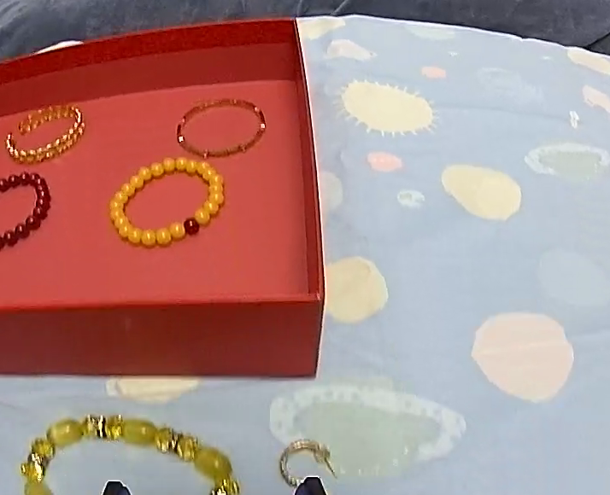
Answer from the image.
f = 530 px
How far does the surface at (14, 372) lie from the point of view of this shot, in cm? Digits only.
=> 19.7
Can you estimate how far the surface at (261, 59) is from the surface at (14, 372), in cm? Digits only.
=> 25.7
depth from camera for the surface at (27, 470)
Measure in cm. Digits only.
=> 16.9
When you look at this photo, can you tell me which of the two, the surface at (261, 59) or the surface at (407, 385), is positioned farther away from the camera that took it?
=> surface at (261, 59)
